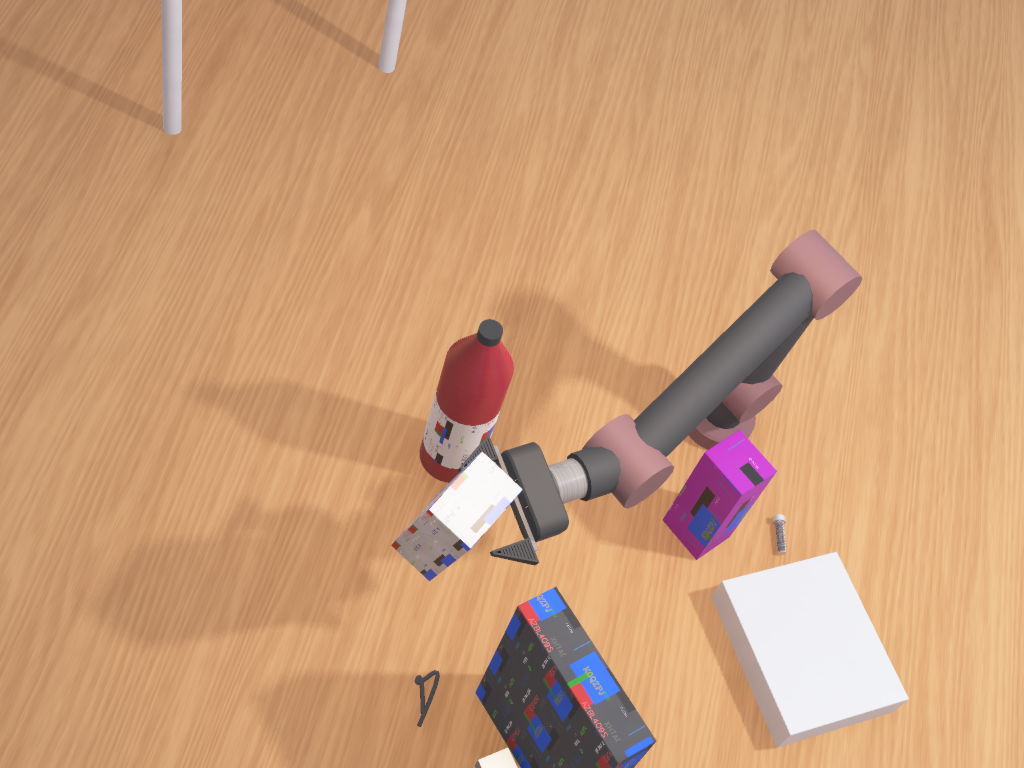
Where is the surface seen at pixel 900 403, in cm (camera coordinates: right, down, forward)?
(60.0, 3.0, 217.6)

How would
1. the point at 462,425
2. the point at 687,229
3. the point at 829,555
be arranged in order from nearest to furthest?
the point at 462,425 → the point at 829,555 → the point at 687,229

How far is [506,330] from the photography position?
2.104m

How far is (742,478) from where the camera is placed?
1809 mm

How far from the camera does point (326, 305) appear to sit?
2.064 meters

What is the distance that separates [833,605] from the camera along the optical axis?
1900mm

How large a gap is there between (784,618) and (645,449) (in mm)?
351

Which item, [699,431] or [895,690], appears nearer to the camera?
[895,690]

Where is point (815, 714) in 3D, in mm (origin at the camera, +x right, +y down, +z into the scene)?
(390, 424, 1808)

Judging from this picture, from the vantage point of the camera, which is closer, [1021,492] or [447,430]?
[447,430]

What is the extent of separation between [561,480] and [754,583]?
380 mm

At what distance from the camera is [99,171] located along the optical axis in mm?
2115

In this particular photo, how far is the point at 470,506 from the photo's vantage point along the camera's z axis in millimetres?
1560

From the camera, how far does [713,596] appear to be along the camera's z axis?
1920mm

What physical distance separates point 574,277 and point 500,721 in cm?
73.8

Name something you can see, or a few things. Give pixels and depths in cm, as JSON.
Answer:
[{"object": "bolt", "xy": [780, 535], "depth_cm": 198.7}]

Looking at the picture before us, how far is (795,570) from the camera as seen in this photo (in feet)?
6.294

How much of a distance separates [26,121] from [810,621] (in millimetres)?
1367
